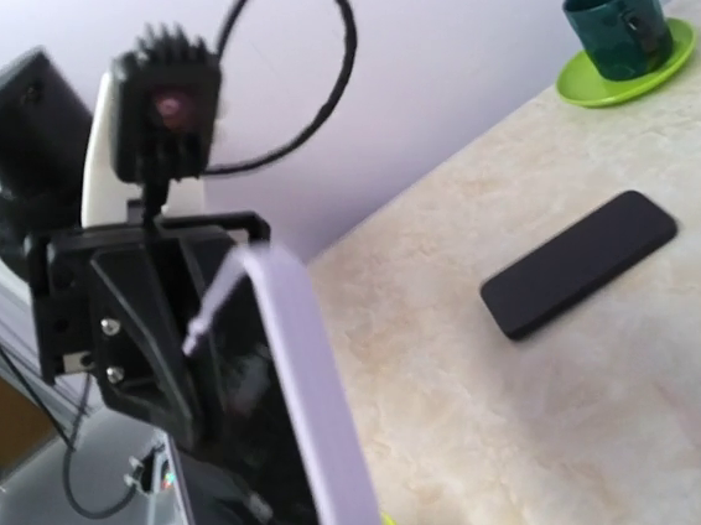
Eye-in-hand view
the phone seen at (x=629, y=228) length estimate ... 146 millimetres
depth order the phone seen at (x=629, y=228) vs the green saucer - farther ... the green saucer
